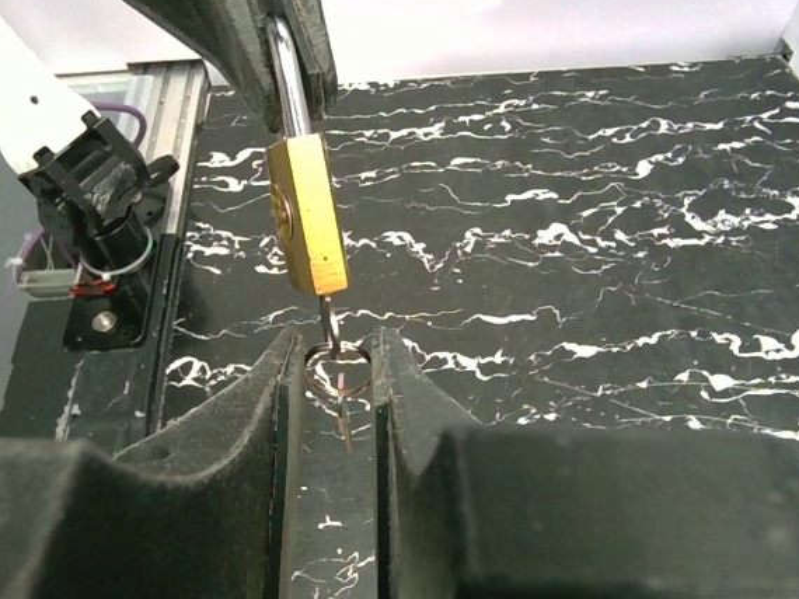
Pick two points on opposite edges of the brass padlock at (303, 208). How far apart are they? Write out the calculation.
True span ≈ 3.2 cm
Edges: (290, 138), (321, 295)
Apparent span = √((321 − 290)² + (295 − 138)²) = 160 px
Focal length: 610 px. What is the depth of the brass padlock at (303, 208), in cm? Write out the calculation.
Distance = focal length × true span / apparent span = 610 × 3.2 / 160 = 12.2 cm
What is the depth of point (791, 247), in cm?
56.1
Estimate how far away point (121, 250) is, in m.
0.527
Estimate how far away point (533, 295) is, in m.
0.537
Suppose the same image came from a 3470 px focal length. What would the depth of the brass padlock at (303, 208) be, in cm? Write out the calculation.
Distance = focal length × true span / apparent span = 3470 × 3.2 / 160 = 69.4 cm
